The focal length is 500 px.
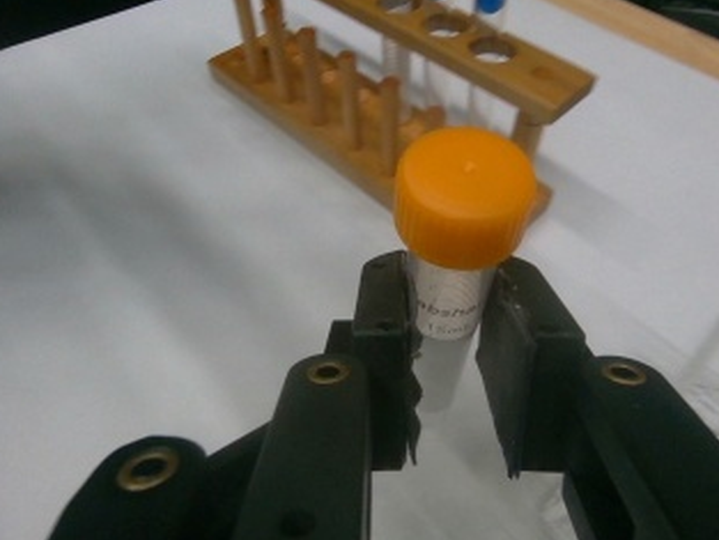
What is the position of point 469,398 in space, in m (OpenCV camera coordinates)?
(0.049, 0.056, 0.216)

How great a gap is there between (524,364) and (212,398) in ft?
0.578

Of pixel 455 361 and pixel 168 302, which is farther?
pixel 168 302

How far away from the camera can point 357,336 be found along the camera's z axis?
0.076 m

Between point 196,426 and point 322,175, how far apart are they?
0.513 feet

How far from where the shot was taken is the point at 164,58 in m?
0.379

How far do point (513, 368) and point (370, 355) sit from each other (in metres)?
0.024

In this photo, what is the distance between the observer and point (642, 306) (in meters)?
0.240

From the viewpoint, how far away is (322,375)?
0.072 meters

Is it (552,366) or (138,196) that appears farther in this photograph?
(138,196)

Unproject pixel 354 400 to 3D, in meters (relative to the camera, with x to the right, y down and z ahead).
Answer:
(0.000, 0.017, 0.065)

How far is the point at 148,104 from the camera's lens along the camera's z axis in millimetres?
346

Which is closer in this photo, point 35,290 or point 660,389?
point 660,389

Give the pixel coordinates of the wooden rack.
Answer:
(370, 86)

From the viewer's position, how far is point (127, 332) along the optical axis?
0.243 metres

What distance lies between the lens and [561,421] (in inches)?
3.00

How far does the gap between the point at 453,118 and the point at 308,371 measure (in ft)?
0.957

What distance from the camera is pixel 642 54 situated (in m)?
0.371
